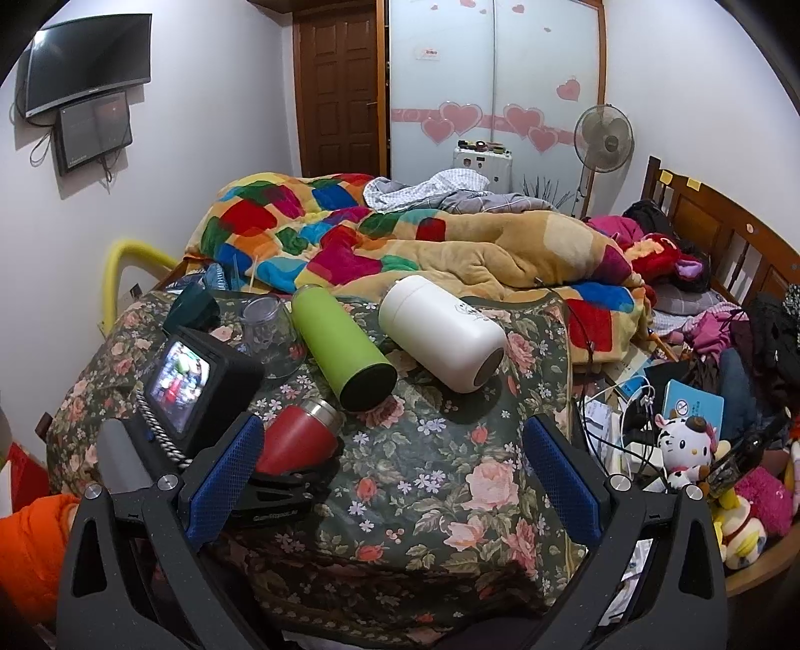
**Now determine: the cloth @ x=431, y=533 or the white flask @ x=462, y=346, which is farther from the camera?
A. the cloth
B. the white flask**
B.

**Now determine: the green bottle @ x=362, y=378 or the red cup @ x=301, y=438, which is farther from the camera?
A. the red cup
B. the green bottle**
B.

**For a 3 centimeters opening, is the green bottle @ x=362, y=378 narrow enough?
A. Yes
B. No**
B.

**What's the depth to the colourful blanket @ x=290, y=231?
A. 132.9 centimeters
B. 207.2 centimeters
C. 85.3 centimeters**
C.

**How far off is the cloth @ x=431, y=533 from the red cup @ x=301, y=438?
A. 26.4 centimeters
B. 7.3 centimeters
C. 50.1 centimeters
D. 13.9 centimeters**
D.

